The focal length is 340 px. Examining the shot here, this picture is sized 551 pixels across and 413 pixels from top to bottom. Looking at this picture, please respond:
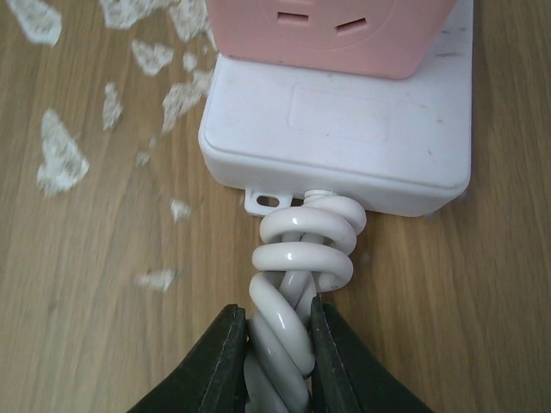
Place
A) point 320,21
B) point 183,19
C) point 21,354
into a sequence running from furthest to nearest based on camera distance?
point 183,19
point 21,354
point 320,21

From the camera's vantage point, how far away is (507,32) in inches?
5.54

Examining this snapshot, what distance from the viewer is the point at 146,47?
5.31 inches

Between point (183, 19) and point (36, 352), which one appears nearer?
point (36, 352)

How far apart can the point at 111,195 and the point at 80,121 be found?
0.108 ft

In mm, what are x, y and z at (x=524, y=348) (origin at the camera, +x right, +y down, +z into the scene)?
(82, 46, 110)

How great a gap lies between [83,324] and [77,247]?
2.6cm

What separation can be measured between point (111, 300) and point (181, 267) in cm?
2.5

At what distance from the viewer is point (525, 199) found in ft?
0.402

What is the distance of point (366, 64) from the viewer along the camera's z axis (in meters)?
0.091

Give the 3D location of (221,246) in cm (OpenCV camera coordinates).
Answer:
(-1.9, 1.3, 11.6)

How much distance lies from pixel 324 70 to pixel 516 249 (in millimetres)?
92

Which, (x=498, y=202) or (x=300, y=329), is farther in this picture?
(x=498, y=202)

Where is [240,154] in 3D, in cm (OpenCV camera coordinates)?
(-1.0, -1.5, 9.3)

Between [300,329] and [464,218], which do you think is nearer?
[300,329]

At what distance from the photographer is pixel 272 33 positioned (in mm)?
84

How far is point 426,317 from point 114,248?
4.26 inches

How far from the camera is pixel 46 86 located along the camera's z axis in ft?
0.426

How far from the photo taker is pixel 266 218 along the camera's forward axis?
98 mm

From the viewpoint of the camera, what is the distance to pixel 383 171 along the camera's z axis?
0.092 m

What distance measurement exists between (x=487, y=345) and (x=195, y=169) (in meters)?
0.116

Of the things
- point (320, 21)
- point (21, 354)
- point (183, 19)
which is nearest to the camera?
point (320, 21)

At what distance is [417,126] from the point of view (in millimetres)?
94
